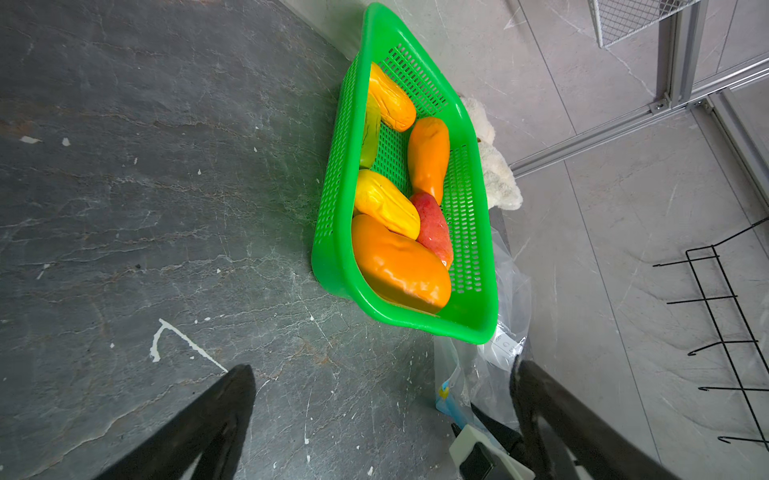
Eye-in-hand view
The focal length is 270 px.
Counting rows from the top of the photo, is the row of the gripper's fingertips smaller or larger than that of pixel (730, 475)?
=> The row number is smaller for the gripper's fingertips.
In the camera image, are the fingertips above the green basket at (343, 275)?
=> No.
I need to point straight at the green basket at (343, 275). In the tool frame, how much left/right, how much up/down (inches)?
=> It's 1.2 inches to the left and 1.1 inches down in the gripper's frame.
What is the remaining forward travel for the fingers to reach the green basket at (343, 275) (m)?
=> Approx. 0.097 metres.
